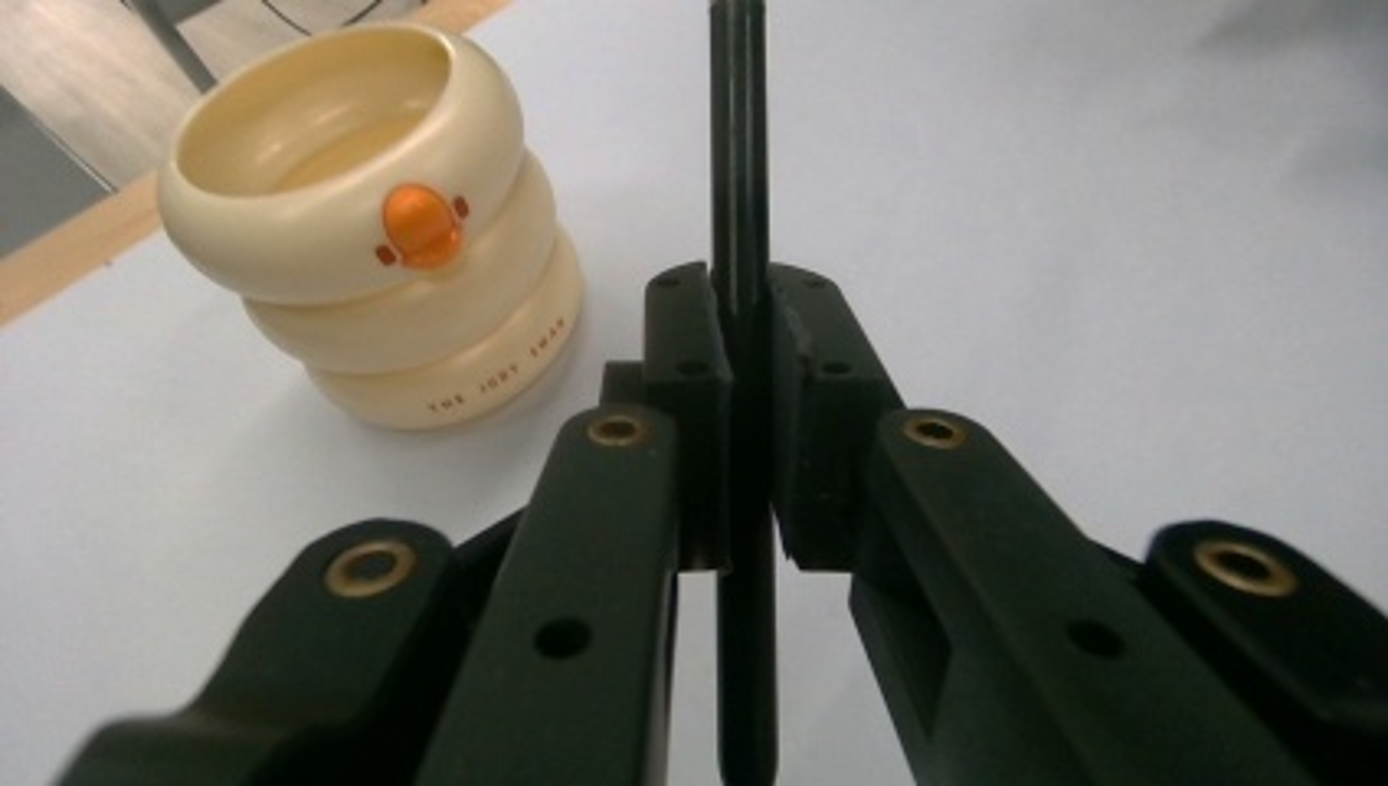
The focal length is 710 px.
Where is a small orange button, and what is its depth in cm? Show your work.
Location: (420, 221)
Edges: (422, 188), (422, 266)
Span in the image = 266 − 188 = 78 px
True span ≈ 1.9 cm
Depth = focal length × true span / span in the image = 710 × 1.9 / 78 = 17.3 cm
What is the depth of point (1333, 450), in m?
0.200
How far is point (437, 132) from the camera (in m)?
0.181
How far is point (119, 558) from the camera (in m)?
0.238
